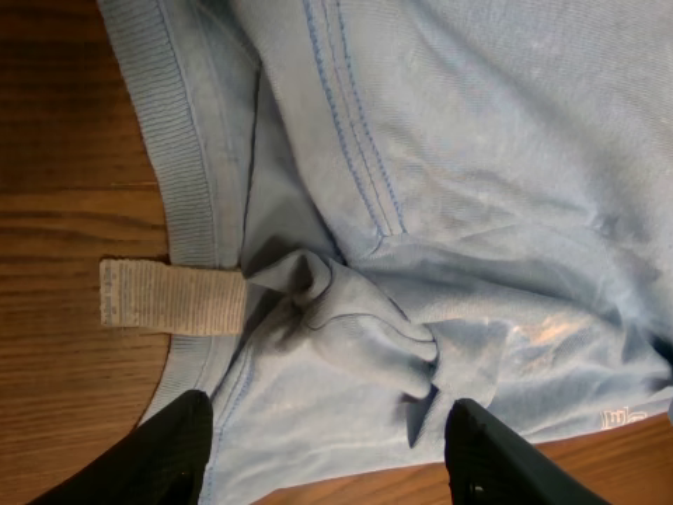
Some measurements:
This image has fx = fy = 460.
- How far left/right must the TCP travel to sit in line with the grey garment at (497, 222)? Answer in metres. Just the number. Count right as positive.
= 0.065
- Approach-axis distance from fingertips to the grey garment at (497, 222), please. Answer in metres. Just the number.
= 0.095
